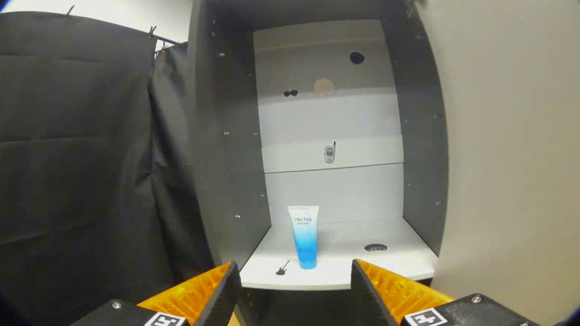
Could you tell me how far apart the point at (208, 152) and the point at (167, 120) really are?
Options: 101.8 centimeters | 70.1 centimeters
-> 70.1 centimeters
Let me check the distance from the point at (368, 188) to the point at (313, 44).
Options: 12.9 centimeters | 7.1 centimeters | 23.3 centimeters | 42.3 centimeters
-> 42.3 centimeters
Range to the point at (142, 227)?
Options: 79.0 centimeters | 43.3 centimeters | 23.7 centimeters
-> 79.0 centimeters
